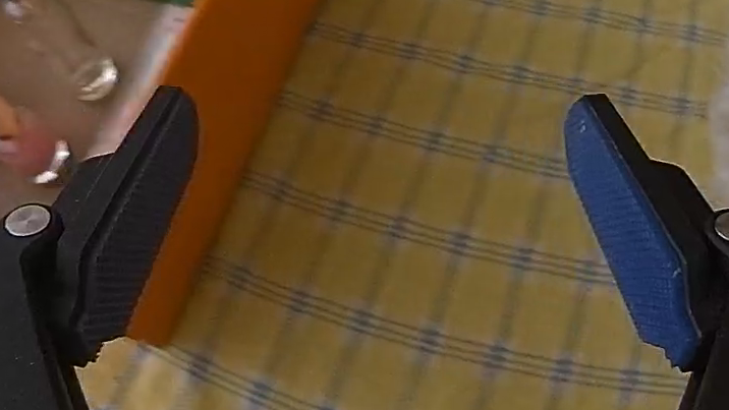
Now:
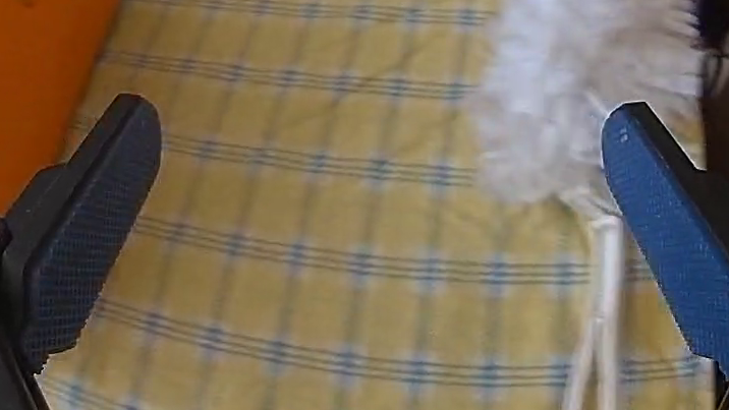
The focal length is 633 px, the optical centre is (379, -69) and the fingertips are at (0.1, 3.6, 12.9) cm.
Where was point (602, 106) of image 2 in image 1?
out of view
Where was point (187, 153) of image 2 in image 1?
[412, 143]
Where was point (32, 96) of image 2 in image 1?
[251, 68]
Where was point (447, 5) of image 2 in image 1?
[673, 19]
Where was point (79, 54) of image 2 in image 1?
[294, 26]
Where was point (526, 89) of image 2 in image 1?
out of view
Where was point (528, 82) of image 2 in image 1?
out of view
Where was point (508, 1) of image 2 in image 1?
out of view
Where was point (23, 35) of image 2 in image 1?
[256, 1]
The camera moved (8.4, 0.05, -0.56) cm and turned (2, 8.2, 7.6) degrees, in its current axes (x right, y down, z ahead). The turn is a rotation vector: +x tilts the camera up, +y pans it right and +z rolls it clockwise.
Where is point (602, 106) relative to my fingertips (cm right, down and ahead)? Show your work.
In image 1: out of view, so can't triangulate
Depth by eye ≈ 23.8 cm
Right of the camera ≈ 9.0 cm
Down from the camera ≈ 7.1 cm
Offset = (right, down, depth) - fingertips = (9.0, 7.1, 23.8) - (0.1, 3.6, 12.9) = (8.9, 3.5, 10.9) cm
Would closing now pinch that exact spot? no
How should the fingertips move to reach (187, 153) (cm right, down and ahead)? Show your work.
In image 1: (412, 143)
Lens distortion: too large to triangulate
Depth by eye ≈ 29.4 cm
Right of the camera ≈ -9.6 cm
Down from the camera ≈ 11.2 cm
Offset = (right, down, depth) - fingertips = (-9.6, 11.2, 29.4) - (0.1, 3.6, 12.9) = (-9.7, 7.6, 16.5) cm
Would closing now pinch that exact spot? no
